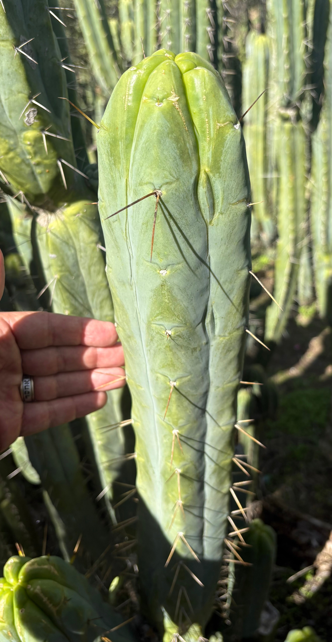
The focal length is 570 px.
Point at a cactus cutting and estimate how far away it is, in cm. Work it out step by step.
Location: (178, 306)
Edge pixels: (165, 50), (187, 625)
Apparent size = sqrt((187 - 165)**2 + (625 - 50)**2) = 575 px
Actual size ~ 42.0 cm
Distance from the camera = focal length * actual size / apparent size = 570 * 42.0 / 575 = 41.6 cm
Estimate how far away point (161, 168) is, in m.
0.377
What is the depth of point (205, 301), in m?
0.417
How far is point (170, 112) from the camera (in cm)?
36.9
